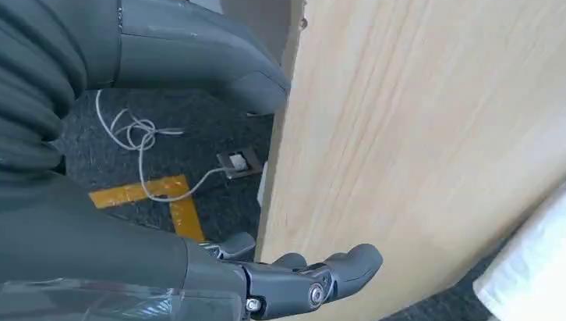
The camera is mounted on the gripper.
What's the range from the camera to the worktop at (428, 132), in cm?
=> 30.4 cm
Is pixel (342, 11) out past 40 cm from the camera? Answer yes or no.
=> no
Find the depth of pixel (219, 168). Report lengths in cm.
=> 100.9 cm
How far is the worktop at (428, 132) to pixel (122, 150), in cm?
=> 91.6 cm
